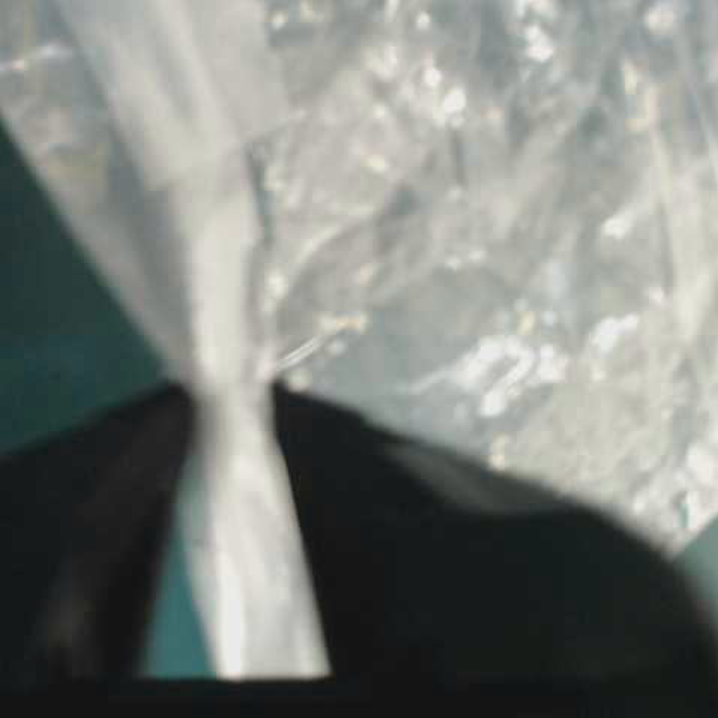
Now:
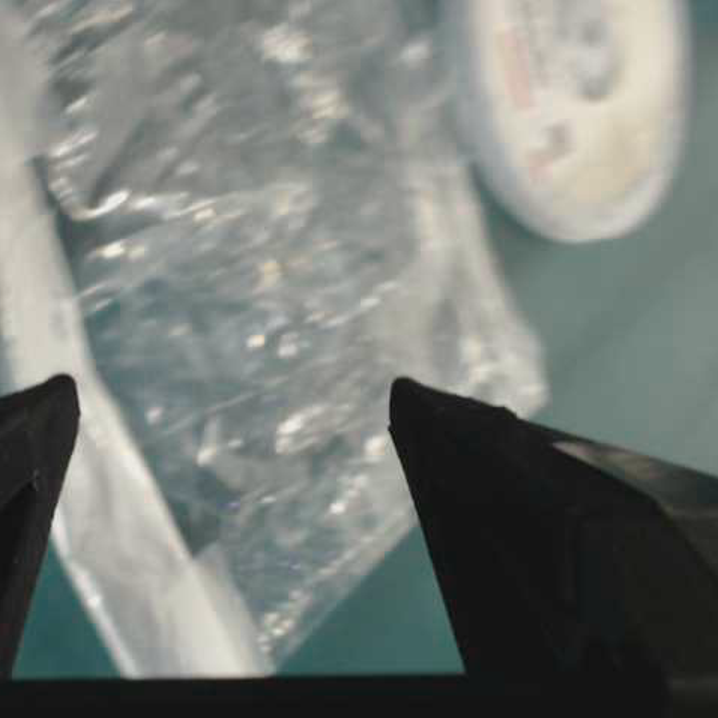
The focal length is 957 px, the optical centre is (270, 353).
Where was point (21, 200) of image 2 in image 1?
[225, 205]
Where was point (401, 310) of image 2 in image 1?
[648, 354]
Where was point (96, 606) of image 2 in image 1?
out of view
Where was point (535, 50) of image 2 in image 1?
out of view
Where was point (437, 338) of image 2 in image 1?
[682, 389]
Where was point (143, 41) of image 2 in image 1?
out of view
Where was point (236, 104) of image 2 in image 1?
[492, 80]
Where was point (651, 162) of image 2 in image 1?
out of view
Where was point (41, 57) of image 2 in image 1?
[264, 2]
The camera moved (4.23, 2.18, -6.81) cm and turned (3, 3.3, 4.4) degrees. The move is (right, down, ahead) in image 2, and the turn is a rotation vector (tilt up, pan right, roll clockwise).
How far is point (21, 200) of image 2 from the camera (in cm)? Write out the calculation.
Same point in image 1: (225, 205)
Lens distortion: small
With the camera's turn undone = (225, 205) rotated by (-3, -3.3, -4.4) degrees = (161, 261)
Parallax in x = 161 - 21 = 140 px
Pixels from centre = 161 - 270 = -109 px
Depth = (focal length * move right - pixels from centre * move ahead) / parallax = (957 * 4.23 - (-109) * (-6.81)) / 140 = (4048.11 - 742.29) / 140 = 3305.82 / 140 = 23.6 cm
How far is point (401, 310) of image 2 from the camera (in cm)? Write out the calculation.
Same point in image 1: (648, 354)
Lens distortion: small
With the camera's turn undone = (648, 354) rotated by (-3, -3.3, -4.4) degrees = (587, 377)
Parallax in x = 587 - 401 = 186 px
Pixels from centre = 587 - 270 = 317 px
Depth = (focal length * move right - pixels from centre * move ahead) / parallax = (957 * 4.23 - 317 * (-6.81)) / 186 = (4048.11 - (-2158.77)) / 186 = 6206.88 / 186 = 33.4 cm
